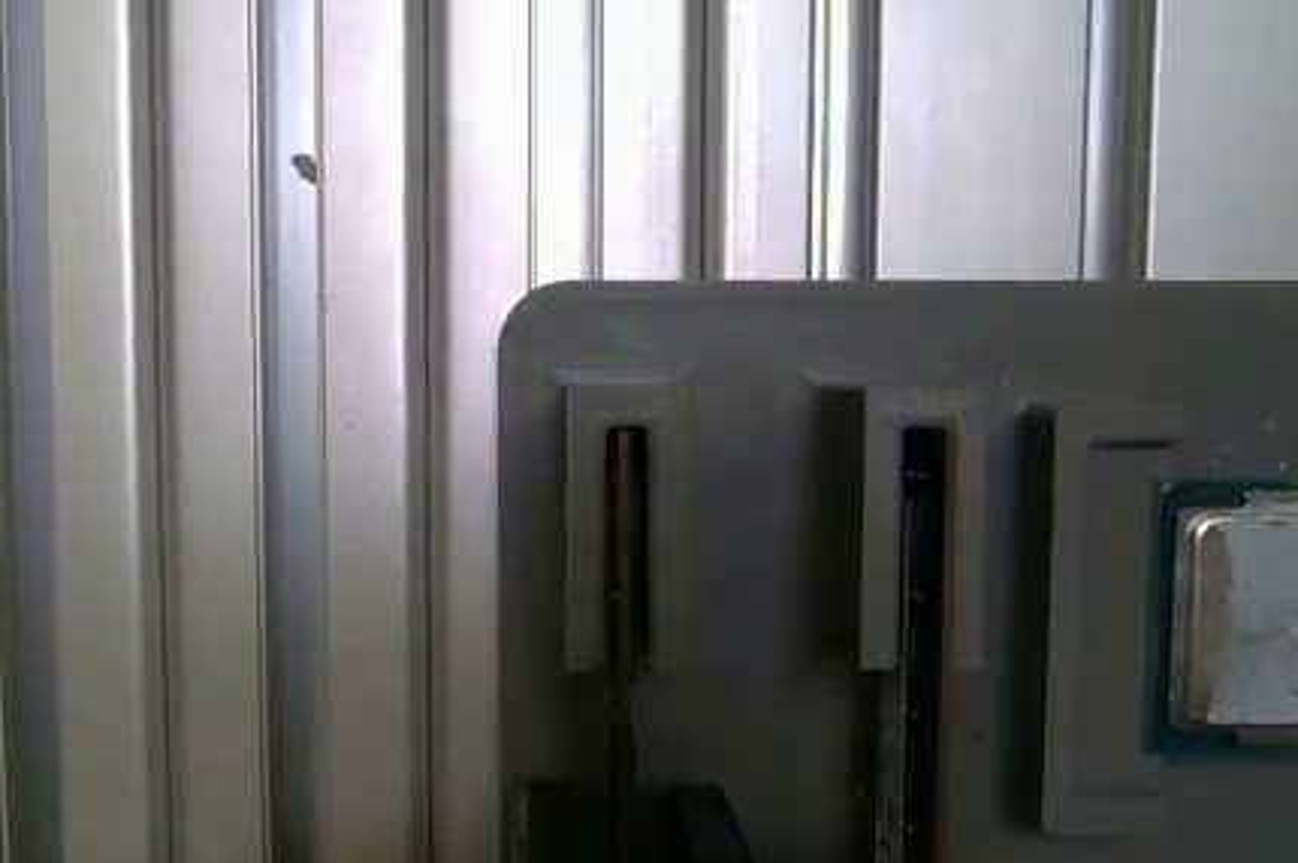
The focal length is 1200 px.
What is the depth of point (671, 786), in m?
0.167
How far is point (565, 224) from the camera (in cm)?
17.1
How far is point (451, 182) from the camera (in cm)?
17.1
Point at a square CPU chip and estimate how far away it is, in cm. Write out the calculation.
Pixel: (1287, 647)
Edges: (1290, 487), (1290, 749)
Size in pixels = 749 - 487 = 262 px
True size ≈ 3.5 cm
Depth = focal length · true size / size in pixels = 1200 · 3.5 / 262 = 16.0 cm
